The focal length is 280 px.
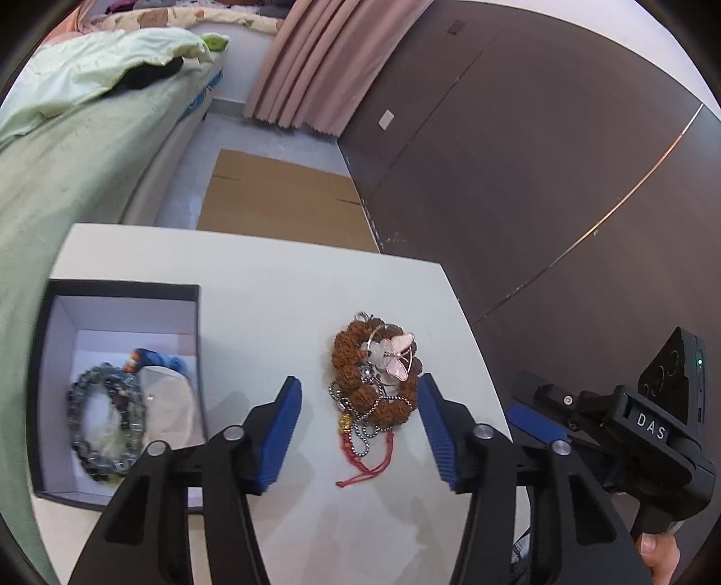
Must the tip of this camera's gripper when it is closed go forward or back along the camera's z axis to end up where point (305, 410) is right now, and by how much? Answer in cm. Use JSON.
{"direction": "forward", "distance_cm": 5.5}

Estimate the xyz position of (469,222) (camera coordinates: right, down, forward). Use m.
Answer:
(0.318, -0.249, 0.736)

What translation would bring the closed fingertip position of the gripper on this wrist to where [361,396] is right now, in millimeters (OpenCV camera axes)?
(1, 27, 56)

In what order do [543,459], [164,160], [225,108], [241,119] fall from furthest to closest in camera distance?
[241,119]
[225,108]
[164,160]
[543,459]

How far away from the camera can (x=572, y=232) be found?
0.47 m

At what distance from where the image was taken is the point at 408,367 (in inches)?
9.01

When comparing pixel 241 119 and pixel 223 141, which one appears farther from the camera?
pixel 241 119

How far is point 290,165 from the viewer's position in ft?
3.81

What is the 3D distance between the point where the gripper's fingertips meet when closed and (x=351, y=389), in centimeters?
6.6

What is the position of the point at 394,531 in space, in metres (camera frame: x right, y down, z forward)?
(0.025, 0.167, 0.157)

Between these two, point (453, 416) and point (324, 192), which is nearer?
point (453, 416)

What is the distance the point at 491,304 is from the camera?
2.202ft

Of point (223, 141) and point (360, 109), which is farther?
point (360, 109)

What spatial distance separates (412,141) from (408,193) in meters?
0.24

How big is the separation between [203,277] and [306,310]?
0.09 m

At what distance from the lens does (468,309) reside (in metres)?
0.73

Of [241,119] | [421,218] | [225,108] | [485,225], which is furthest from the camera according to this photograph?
[241,119]

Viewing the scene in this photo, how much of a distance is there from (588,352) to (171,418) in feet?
2.20

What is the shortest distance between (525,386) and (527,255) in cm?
56.8

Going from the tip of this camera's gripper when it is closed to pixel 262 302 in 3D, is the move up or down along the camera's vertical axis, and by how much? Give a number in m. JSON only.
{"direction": "up", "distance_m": 0.039}

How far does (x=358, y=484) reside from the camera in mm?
170

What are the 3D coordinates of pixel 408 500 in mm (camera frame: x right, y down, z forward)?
(38, 151, 177)

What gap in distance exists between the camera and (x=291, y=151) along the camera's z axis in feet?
4.07

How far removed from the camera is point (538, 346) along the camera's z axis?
21.55 inches

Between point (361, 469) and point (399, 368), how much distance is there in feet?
0.28

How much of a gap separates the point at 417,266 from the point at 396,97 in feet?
3.87

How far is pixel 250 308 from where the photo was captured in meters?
0.21
